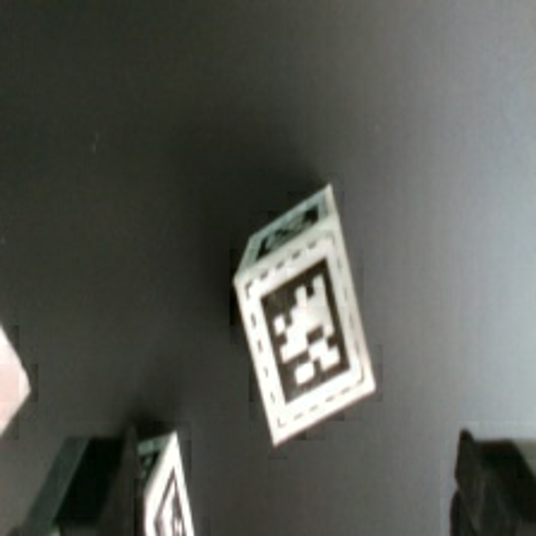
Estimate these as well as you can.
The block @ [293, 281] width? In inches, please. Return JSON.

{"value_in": 1.2}

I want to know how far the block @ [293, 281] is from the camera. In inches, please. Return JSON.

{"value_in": 4.1}

